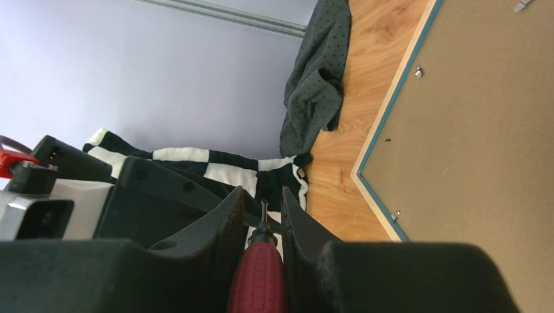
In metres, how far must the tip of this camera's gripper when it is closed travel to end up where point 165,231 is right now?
0.101

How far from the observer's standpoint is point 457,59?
0.326m

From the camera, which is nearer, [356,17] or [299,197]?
[356,17]

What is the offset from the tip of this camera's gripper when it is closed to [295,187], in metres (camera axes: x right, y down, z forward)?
(0.061, 0.065, 0.588)

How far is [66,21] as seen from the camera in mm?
767

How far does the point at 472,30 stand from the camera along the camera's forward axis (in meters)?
0.312

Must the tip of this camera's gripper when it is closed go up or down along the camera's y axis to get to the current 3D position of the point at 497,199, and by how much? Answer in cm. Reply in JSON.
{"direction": "down", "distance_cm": 2.4}

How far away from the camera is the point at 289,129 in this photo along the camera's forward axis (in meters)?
0.815

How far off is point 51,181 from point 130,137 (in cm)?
71.4

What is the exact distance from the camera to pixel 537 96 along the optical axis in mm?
243

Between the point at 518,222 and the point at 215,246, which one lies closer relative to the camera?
the point at 215,246

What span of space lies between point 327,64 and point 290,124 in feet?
0.716

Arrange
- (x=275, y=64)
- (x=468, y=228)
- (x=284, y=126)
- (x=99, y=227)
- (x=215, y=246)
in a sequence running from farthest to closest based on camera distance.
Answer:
1. (x=275, y=64)
2. (x=284, y=126)
3. (x=468, y=228)
4. (x=99, y=227)
5. (x=215, y=246)

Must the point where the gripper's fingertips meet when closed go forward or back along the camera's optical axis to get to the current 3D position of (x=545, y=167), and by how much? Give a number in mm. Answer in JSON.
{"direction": "forward", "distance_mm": 84}

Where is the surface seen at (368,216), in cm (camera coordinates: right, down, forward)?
(15.9, 10.4, 47.5)

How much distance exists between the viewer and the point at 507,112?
26.7 centimetres

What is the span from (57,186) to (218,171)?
0.568 meters

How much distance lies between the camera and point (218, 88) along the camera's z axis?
88.0 cm

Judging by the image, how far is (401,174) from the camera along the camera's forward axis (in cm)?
39.8

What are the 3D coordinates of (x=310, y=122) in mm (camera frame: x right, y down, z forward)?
(94, -85, 730)

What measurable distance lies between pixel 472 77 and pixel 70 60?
3.054ft

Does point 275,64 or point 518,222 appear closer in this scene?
point 518,222

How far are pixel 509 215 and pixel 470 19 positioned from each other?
218mm

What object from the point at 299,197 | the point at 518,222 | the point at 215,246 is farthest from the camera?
the point at 299,197

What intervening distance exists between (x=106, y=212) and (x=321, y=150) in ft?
1.784

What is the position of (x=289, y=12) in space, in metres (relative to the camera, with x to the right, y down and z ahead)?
(0.046, -0.431, 0.845)

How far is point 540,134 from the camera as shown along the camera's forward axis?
0.784 ft
